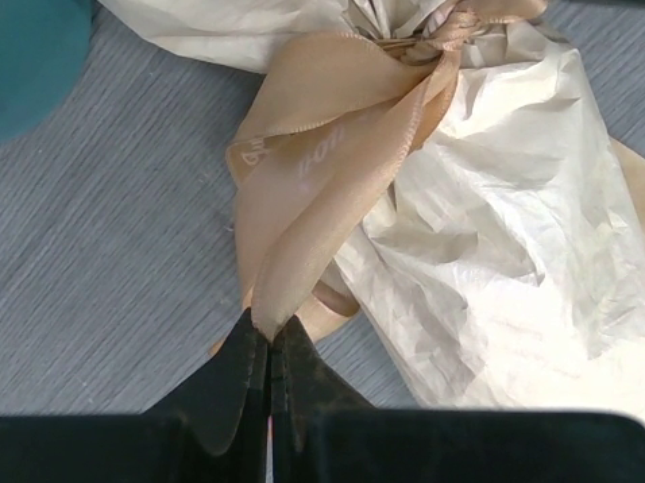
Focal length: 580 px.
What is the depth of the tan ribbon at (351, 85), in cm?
15.4
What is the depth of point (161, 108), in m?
0.209
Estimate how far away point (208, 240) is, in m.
0.231
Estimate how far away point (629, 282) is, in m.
0.175
